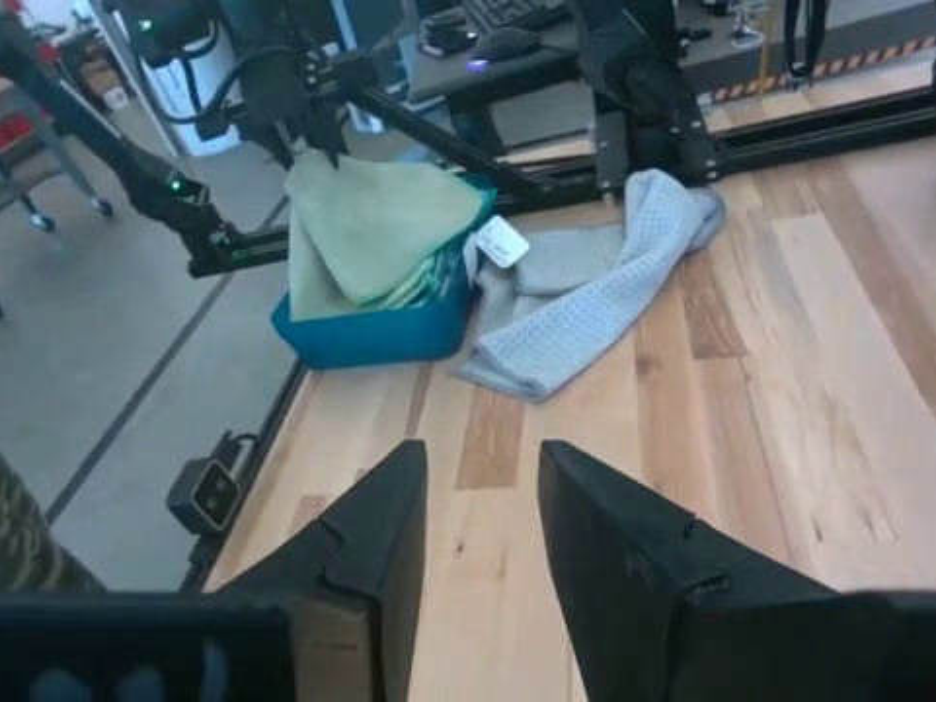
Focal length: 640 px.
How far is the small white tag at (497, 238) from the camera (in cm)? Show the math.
Real span ≈ 4.6 cm
Endpoints: (484, 225), (517, 258)
Apparent span = √((517 - 484)² + (258 - 225)²) = 47 px
Distance from the camera = focal length × real span / apparent span = 640 × 4.6 / 47 = 62.6 cm
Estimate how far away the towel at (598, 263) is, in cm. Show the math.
Real span ≈ 27.0 cm
Endpoints: (462, 377), (687, 190)
Apparent span = √((687 - 462)² + (377 - 190)²) = 293 px
Distance from the camera = focal length × real span / apparent span = 640 × 27.0 / 293 = 59.0 cm
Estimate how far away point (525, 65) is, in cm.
101.8
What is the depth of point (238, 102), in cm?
60.4
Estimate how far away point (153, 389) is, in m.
2.456
